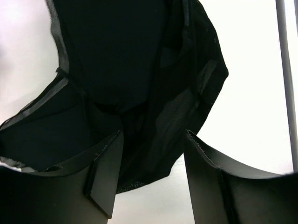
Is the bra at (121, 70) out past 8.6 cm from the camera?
Yes.
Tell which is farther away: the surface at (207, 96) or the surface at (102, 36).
The surface at (207, 96).
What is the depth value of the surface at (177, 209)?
23.8 cm.
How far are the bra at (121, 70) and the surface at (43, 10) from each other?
12.0 cm.
